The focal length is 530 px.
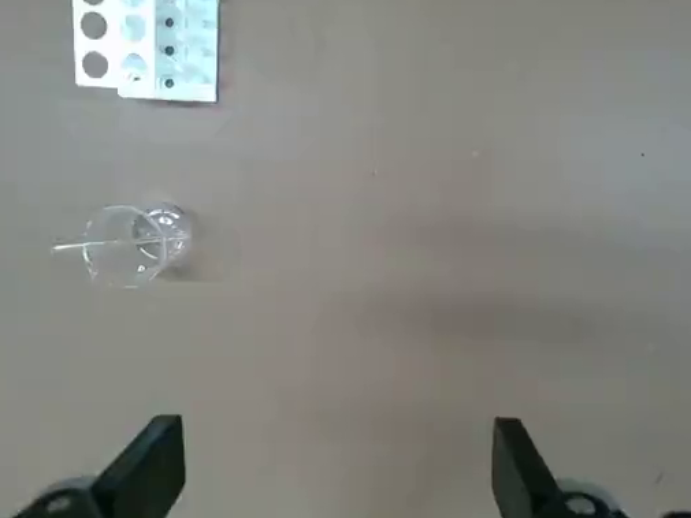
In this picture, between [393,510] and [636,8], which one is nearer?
[636,8]

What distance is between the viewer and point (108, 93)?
22.44 inches

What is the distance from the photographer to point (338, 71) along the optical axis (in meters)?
0.562

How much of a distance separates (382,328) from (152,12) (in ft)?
1.276

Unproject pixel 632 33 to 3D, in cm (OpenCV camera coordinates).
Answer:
(30.9, -24.3, 55.0)

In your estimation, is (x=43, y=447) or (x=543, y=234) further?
(x=43, y=447)

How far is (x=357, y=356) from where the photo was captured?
2.019 feet

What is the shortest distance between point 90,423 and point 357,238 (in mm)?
382

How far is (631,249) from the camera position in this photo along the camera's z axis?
590 millimetres

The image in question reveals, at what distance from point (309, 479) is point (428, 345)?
0.219 m

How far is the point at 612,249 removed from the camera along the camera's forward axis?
0.591 m

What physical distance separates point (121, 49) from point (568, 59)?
17.53 inches

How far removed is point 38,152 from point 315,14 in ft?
1.086

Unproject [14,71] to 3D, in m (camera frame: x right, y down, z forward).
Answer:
(-0.347, -0.197, 0.568)

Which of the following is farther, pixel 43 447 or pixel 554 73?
pixel 43 447

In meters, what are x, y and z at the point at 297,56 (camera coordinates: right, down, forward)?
(-0.050, -0.214, 0.560)

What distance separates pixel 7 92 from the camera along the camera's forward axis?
1.876 feet

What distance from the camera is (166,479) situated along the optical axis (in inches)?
5.28

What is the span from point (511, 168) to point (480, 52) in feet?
0.421

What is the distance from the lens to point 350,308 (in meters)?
0.606

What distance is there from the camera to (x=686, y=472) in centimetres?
63.6
